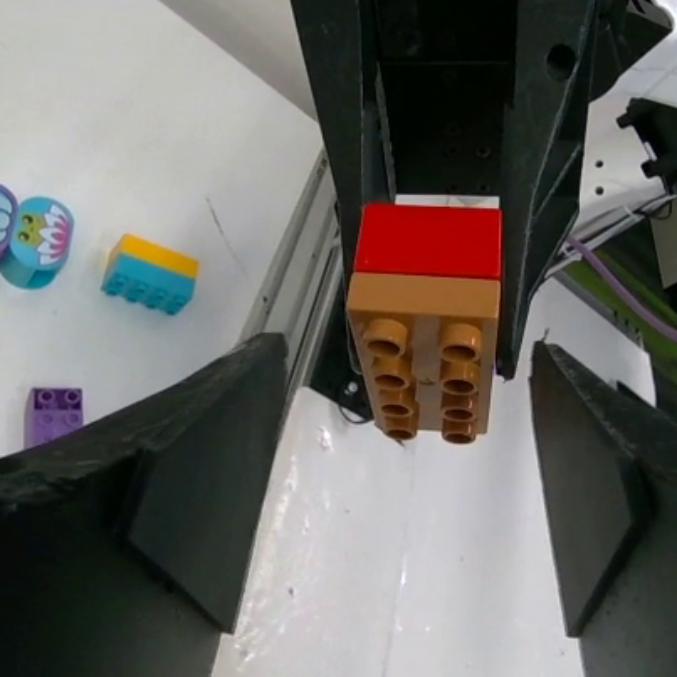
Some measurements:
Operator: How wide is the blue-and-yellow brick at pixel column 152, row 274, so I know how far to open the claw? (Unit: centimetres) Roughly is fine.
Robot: Close to 5 centimetres.
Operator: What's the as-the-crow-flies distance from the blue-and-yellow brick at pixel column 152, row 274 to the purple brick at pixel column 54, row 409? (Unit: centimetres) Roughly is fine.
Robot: My estimate is 13 centimetres.
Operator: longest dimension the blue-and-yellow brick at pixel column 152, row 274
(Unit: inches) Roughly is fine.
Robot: I'd put the blue-and-yellow brick at pixel column 152, row 274 at 3 inches.
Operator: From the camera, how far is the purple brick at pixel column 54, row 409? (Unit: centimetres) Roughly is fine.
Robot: 44 centimetres or so.
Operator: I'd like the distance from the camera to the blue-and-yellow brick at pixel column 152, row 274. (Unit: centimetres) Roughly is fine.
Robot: 52 centimetres from the camera.
